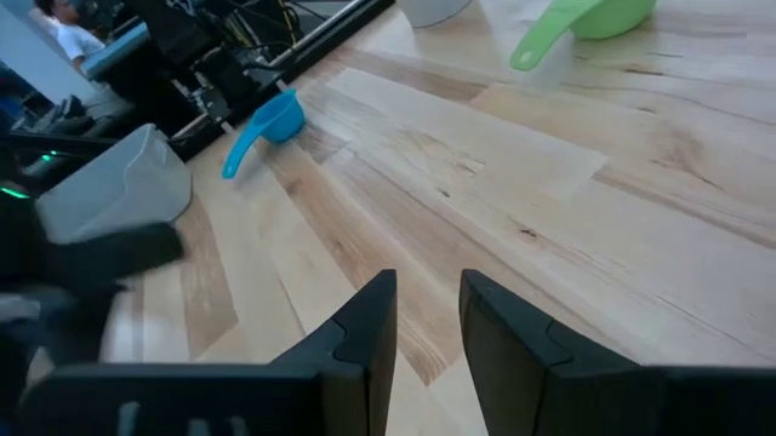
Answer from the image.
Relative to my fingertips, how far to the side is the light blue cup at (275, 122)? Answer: 6.0 inches to the left.
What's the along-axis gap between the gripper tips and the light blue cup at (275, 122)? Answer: Roughly 15.0 inches ahead of the tips.
